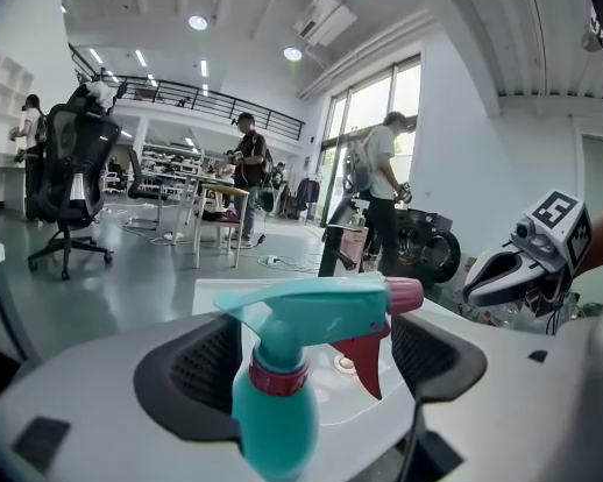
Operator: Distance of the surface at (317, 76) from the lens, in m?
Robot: Roughly 5.073m from the viewpoint.
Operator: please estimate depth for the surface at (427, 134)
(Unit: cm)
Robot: The depth is 219.1cm.
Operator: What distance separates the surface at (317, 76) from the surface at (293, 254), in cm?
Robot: My estimate is 700.2cm.
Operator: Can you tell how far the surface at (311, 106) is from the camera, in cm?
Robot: It's roughly 588.5cm from the lens.
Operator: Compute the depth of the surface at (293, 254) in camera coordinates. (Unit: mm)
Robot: Close to 2391mm.
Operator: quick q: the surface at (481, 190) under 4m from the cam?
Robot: yes
